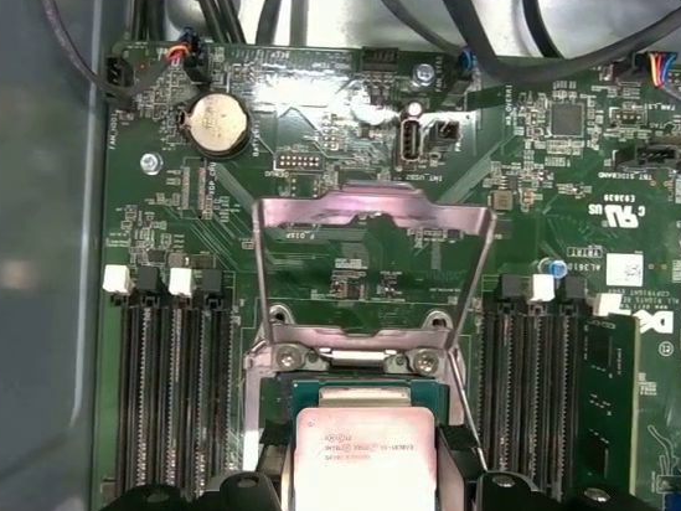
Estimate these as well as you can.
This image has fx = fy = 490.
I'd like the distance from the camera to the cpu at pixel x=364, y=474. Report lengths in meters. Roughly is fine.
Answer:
0.14 meters
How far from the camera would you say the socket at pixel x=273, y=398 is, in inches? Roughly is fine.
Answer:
7 inches
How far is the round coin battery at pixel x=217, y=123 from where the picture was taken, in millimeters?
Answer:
168 millimeters
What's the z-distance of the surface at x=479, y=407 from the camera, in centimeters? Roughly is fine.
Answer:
17 centimeters
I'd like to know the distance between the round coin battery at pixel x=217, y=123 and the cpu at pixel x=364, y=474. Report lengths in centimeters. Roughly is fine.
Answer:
12 centimeters
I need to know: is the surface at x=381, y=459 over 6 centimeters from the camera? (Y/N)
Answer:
Y
